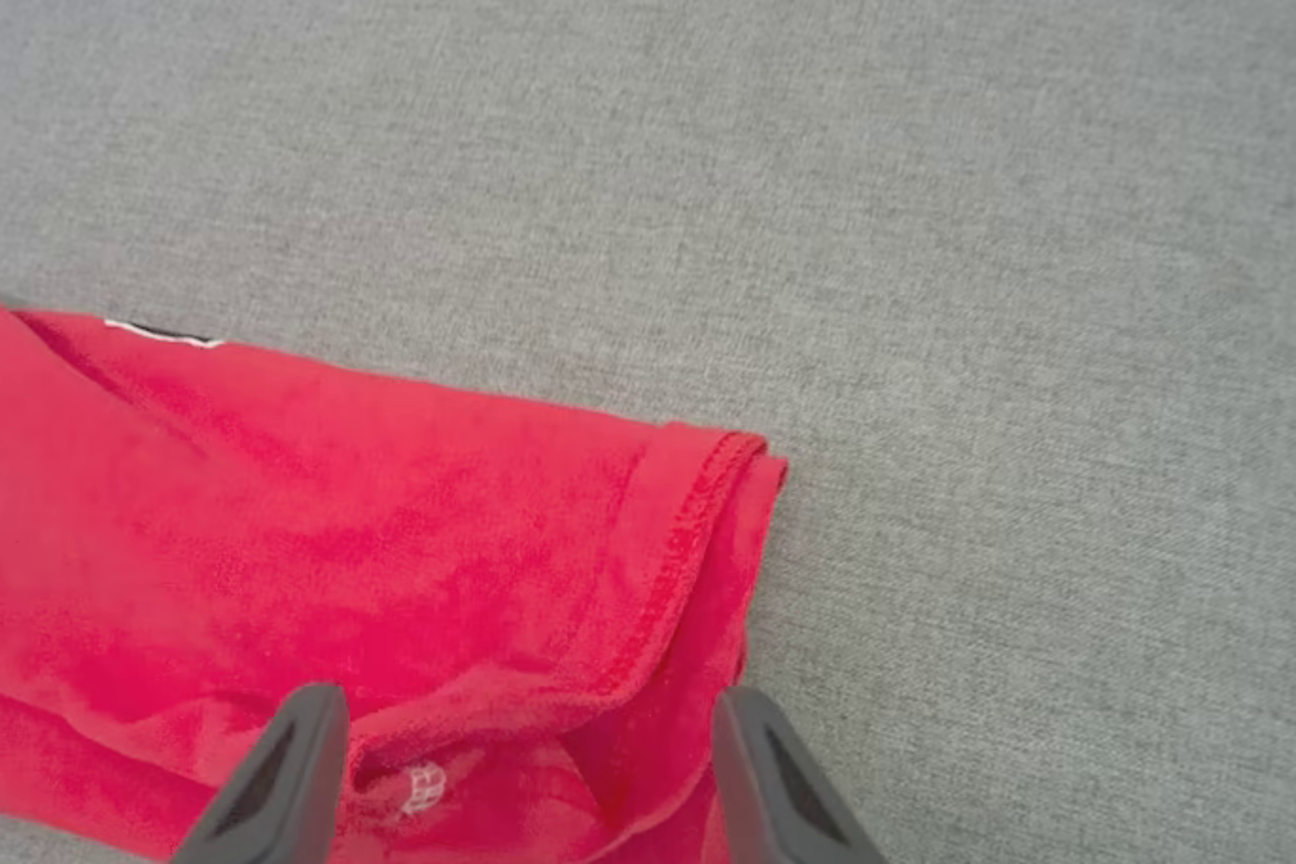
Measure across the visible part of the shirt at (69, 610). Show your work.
True size ≈ 11.9 cm
Edges: (14, 815), (146, 330)
Size in the image = √((146 - 14)² + (815 - 330)²) = 503 px
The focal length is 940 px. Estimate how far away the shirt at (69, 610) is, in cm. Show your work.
Depth = focal length × true size / size in the image = 940 × 11.9 / 503 = 22.2 cm
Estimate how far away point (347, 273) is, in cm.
24.1
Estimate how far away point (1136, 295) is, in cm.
20.1
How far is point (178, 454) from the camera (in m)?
0.21
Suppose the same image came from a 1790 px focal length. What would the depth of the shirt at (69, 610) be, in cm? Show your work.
Depth = focal length × true size / size in the image = 1790 × 11.9 / 503 = 42.3 cm
